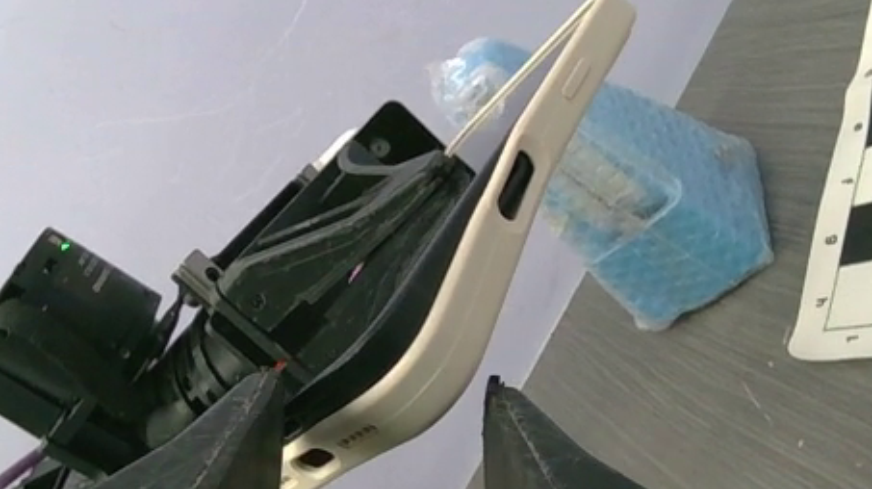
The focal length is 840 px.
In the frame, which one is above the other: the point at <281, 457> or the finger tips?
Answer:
the finger tips
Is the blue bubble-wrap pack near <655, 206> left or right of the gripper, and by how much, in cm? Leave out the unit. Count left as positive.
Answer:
-15.4
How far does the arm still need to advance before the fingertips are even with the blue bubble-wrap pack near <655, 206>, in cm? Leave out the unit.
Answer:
27.6
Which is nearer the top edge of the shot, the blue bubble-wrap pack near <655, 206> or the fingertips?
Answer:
the blue bubble-wrap pack near <655, 206>
